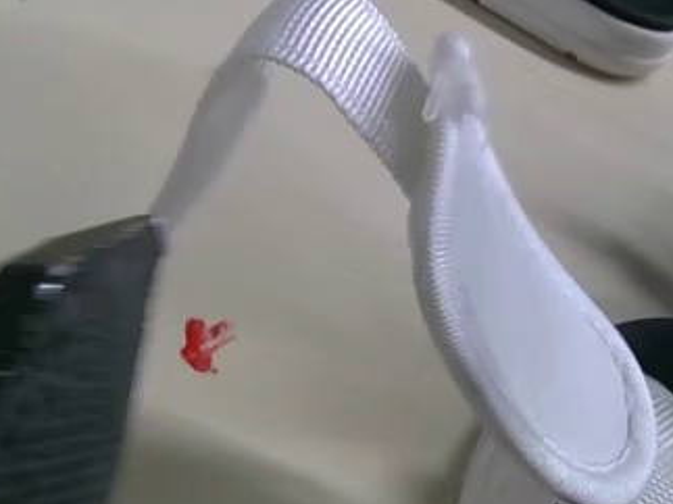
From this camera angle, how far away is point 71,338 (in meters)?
0.075

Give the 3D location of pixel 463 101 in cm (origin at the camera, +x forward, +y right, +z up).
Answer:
(11.3, 1.8, 2.1)

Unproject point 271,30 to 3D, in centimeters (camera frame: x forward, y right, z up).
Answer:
(11.1, -0.9, 3.0)

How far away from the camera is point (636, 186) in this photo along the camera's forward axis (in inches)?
11.38

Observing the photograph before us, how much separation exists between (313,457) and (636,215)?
0.508 feet

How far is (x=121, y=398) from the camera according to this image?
0.294ft

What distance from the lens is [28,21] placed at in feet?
0.763

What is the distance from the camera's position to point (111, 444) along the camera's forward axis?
86 millimetres

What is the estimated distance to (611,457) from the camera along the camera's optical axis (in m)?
0.120

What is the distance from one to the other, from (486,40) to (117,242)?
25.1cm

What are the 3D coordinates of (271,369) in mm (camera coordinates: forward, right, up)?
(191, -14, -26)

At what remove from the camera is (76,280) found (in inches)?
3.04

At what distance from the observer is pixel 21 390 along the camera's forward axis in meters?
0.066

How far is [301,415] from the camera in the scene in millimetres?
187
